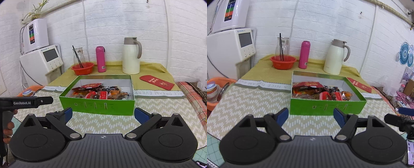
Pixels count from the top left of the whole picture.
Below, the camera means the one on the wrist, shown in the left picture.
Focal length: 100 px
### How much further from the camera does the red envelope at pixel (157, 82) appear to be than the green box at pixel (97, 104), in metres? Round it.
about 0.19 m

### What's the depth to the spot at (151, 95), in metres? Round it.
about 0.41 m

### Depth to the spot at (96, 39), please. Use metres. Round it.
about 0.73 m

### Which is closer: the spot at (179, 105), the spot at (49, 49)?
the spot at (179, 105)

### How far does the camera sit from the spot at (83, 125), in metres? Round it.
about 0.30 m

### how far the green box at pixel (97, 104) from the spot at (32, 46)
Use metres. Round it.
about 0.81 m

